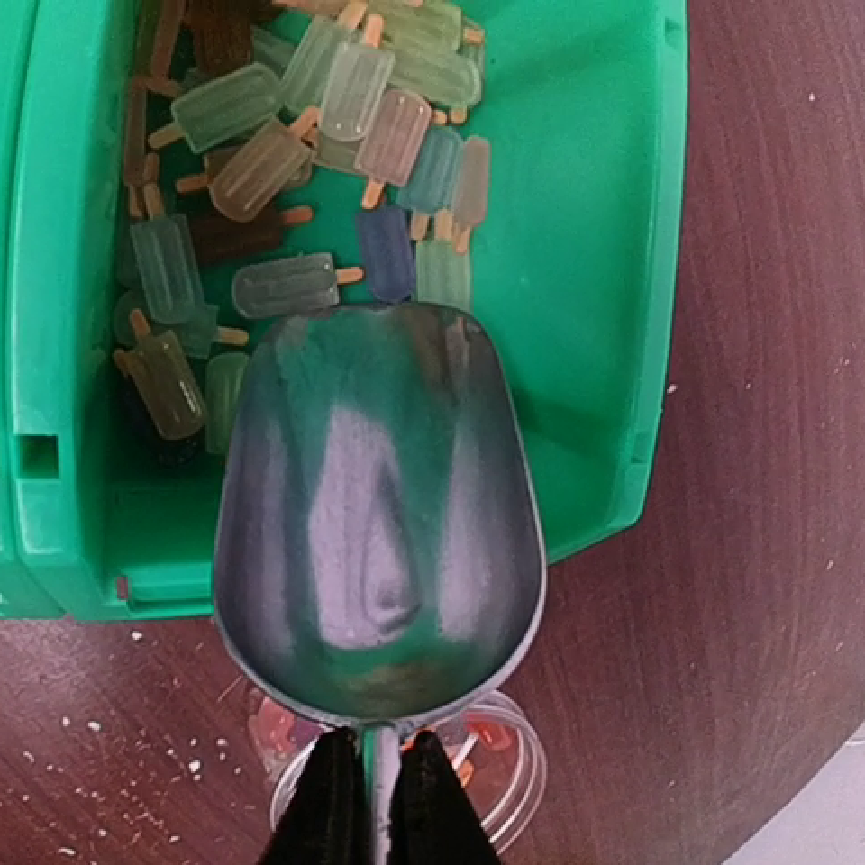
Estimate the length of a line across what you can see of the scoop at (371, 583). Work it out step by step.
Physical size ≈ 5.5 cm
Opposite edges: (213, 583), (545, 583)
Apparent size = 545 - 213 = 332 px
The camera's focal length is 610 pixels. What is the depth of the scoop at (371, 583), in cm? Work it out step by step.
Distance from the camera = focal length * physical size / apparent size = 610 * 5.5 / 332 = 10.1 cm
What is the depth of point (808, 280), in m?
0.240
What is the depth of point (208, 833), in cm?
20.3
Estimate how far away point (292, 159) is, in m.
0.148
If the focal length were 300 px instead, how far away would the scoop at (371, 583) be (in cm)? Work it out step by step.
Distance from the camera = focal length * physical size / apparent size = 300 * 5.5 / 332 = 5.0 cm
